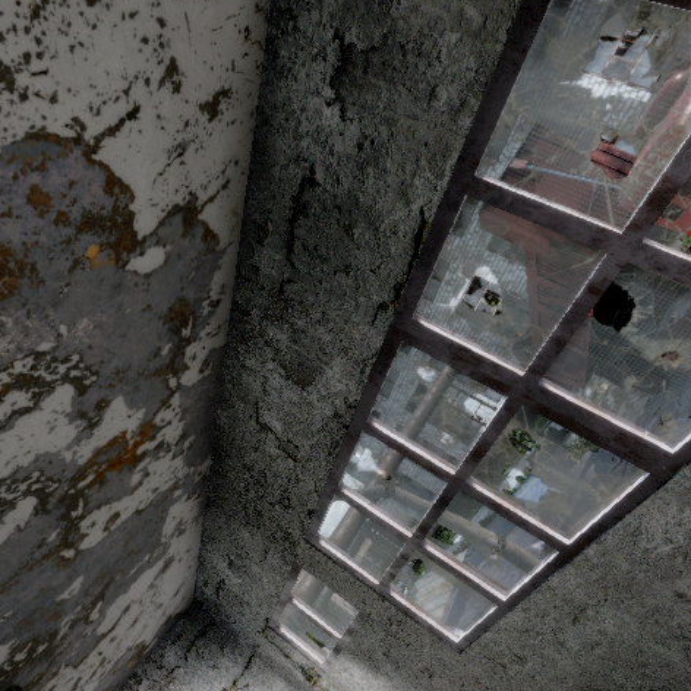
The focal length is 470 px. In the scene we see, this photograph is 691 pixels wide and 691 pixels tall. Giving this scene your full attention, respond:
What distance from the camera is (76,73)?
254 cm

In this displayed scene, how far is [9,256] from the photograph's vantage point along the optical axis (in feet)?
8.76

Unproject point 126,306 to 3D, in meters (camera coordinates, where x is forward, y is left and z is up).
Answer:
(3.78, 1.84, 0.32)

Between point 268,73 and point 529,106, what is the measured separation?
936 inches

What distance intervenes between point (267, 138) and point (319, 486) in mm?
4141

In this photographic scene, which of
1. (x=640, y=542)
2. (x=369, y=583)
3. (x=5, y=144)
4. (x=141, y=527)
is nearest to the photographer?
(x=5, y=144)

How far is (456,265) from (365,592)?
24.5m

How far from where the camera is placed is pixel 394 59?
11.2 feet

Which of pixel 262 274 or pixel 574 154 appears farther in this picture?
pixel 574 154

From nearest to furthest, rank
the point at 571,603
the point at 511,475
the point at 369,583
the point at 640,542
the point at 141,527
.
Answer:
the point at 640,542 < the point at 571,603 < the point at 141,527 < the point at 369,583 < the point at 511,475

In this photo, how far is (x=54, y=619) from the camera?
5.20 meters

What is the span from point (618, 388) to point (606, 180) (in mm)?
6728

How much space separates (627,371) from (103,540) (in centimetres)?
1274

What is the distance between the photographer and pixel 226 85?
11.8ft

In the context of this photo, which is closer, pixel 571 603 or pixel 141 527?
pixel 571 603

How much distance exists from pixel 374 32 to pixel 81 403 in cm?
369

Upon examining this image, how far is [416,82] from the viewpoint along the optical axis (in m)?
3.41

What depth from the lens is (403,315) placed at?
4.35 metres

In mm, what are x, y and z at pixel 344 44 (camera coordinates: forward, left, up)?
(3508, 24, 2206)

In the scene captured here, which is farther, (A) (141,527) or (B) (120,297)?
(A) (141,527)

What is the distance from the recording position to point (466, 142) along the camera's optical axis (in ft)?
11.4

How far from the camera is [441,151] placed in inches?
139

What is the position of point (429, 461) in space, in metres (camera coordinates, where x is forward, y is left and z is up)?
(5.00, -0.86, -1.23)
